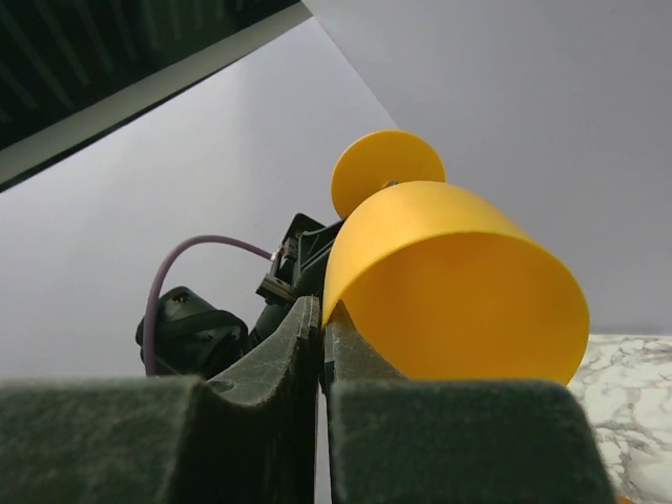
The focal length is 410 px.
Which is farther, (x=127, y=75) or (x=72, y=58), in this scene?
(x=127, y=75)

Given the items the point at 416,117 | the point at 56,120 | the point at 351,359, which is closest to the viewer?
the point at 351,359

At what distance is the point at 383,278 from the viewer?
18.6 centimetres

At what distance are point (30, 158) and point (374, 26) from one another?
2386 mm

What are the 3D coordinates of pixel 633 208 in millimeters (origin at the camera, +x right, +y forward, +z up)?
(444, 614, 70)

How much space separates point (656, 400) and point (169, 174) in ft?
2.990

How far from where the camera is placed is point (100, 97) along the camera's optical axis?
2.513m

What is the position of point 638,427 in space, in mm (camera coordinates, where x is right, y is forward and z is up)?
(430, 584, -248)

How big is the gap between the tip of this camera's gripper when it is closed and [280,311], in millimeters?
126

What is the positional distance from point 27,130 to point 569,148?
2.880 m

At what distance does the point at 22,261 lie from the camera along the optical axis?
722 mm

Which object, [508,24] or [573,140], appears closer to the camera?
[508,24]

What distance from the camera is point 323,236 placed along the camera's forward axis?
0.954 ft

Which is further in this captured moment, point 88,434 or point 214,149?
point 214,149

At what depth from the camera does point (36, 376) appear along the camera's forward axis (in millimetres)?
703

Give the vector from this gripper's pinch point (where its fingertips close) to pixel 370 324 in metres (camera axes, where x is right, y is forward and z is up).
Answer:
(0.019, 0.029, -0.011)

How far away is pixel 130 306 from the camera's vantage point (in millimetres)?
755

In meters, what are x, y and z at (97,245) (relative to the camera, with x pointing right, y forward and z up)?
(-0.449, 0.756, 0.018)

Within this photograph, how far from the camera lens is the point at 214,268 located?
31.53 inches

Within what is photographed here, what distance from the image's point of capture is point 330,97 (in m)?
0.916

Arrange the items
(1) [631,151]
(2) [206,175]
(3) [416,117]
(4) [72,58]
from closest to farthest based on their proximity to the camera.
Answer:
(1) [631,151], (2) [206,175], (3) [416,117], (4) [72,58]

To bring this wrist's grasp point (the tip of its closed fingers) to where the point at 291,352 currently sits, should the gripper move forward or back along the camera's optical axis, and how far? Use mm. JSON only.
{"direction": "back", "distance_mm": 57}

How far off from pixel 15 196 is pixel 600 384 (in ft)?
3.583

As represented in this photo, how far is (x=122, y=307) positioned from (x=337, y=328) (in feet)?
2.491

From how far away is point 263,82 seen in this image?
2.891ft

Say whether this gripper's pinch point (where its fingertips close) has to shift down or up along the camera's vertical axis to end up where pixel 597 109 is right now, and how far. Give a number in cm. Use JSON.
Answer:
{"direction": "up", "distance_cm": 22.0}

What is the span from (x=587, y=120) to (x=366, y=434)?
2.249 ft
